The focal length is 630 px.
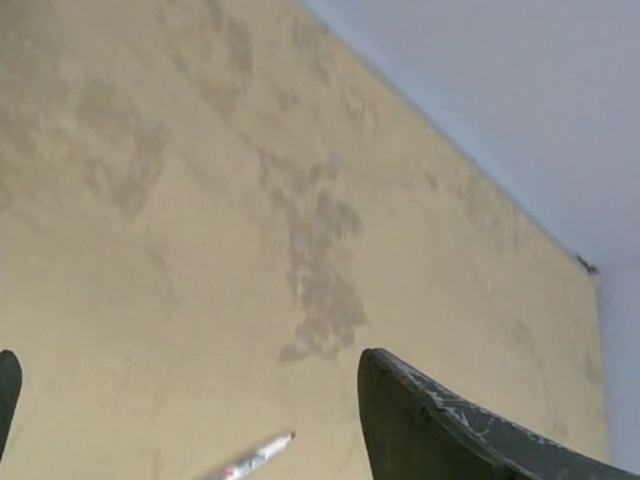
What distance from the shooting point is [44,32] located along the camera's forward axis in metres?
0.380

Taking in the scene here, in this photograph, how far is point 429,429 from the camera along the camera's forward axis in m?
0.101

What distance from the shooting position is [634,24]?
0.641 m

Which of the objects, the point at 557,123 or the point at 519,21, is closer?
the point at 519,21

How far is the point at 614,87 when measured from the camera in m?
0.708

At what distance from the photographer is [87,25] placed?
0.407m

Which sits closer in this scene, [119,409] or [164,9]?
[119,409]

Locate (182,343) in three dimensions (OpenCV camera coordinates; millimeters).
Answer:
(-89, 67, 397)

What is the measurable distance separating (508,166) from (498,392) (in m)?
0.289

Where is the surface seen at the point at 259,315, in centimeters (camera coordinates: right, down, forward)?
(-4.5, 5.5, 45.6)

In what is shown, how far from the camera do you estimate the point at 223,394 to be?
16.18 inches

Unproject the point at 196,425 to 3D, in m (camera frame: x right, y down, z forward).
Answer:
(-0.078, 0.117, 0.389)

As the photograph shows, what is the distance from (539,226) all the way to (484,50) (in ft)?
0.971

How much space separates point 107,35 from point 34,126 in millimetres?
98

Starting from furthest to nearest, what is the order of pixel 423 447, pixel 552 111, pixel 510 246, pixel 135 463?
pixel 510 246
pixel 552 111
pixel 135 463
pixel 423 447

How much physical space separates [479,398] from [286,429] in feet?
0.903

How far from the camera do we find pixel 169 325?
0.393 meters

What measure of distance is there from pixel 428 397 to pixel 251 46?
470 mm

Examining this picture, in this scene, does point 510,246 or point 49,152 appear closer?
point 49,152

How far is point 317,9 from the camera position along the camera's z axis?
2.062 feet

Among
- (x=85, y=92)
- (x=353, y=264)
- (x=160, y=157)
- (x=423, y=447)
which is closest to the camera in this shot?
(x=423, y=447)

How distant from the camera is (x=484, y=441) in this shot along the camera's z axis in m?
0.093

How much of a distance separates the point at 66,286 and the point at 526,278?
23.86 inches
